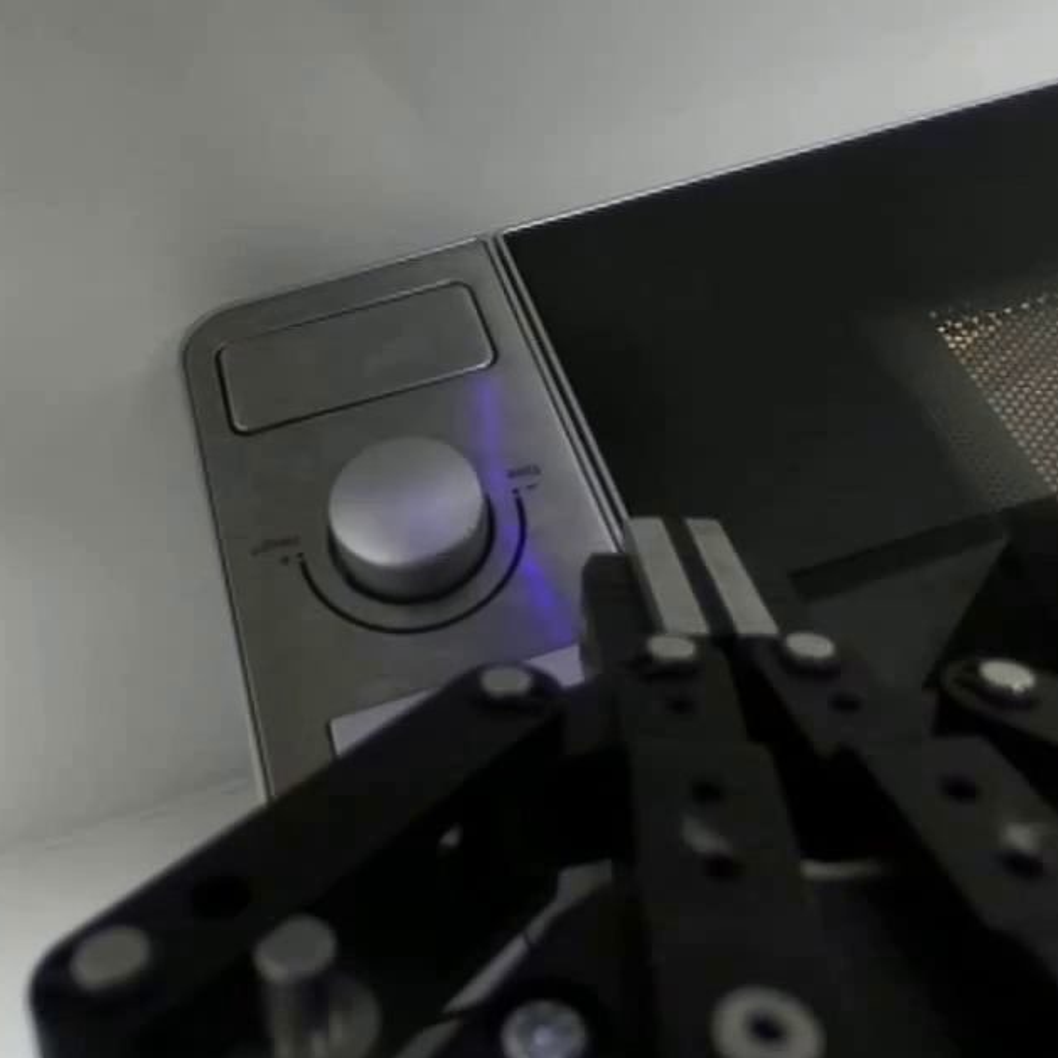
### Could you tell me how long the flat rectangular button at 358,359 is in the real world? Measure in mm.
Approximately 59 millimeters.

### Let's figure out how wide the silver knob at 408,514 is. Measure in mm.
About 30 millimeters.

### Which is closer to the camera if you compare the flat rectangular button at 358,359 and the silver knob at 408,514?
Should be the silver knob.

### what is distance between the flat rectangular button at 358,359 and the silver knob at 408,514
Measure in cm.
I get 5.1 centimeters.

